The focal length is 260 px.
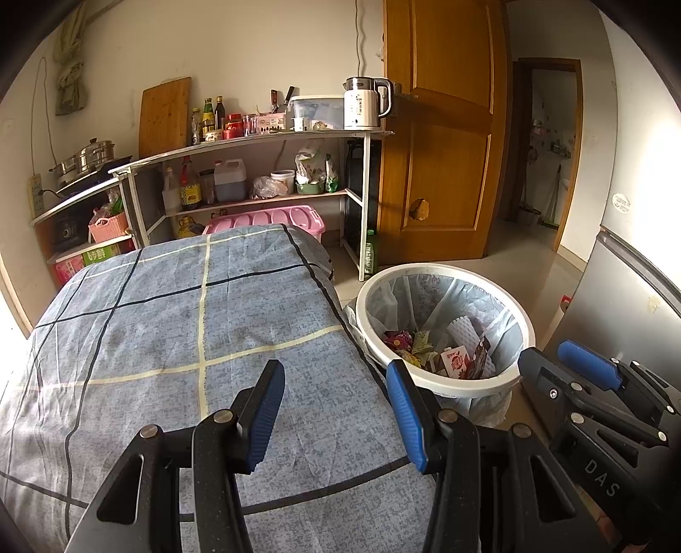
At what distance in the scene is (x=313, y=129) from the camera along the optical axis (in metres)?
0.920

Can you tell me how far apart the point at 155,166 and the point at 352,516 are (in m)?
1.551

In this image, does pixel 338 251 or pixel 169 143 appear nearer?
pixel 169 143

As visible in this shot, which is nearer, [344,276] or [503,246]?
[344,276]

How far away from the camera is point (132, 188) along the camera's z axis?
0.767 m

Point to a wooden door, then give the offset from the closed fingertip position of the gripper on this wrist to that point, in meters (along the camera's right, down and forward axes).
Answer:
[443,128], offset (0.527, -0.881, 0.897)

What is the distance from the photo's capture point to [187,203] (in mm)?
1120

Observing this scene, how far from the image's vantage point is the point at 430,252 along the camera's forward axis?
1.446 metres

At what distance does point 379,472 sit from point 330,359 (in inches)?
4.60

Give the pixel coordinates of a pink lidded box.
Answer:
(273, 217)

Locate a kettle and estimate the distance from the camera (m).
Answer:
(366, 102), 0.793 m

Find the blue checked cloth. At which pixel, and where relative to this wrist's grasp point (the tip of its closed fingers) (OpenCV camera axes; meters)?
[192,319], offset (-0.182, -0.007, 0.161)

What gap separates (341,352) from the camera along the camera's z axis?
0.832ft

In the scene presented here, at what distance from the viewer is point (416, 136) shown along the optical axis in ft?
3.427

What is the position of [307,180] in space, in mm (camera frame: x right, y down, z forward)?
(-148, -584, 1208)

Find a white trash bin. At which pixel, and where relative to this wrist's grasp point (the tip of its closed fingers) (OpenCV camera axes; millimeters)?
(443, 385), offset (98, 46, 88)

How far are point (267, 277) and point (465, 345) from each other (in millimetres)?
310

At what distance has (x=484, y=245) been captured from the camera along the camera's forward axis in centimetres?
150.4

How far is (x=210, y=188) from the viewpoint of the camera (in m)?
1.142

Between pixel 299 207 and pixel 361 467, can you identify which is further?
pixel 299 207

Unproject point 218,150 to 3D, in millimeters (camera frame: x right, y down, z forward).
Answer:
(-612, -757, 1093)

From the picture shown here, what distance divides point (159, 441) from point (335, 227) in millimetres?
1561
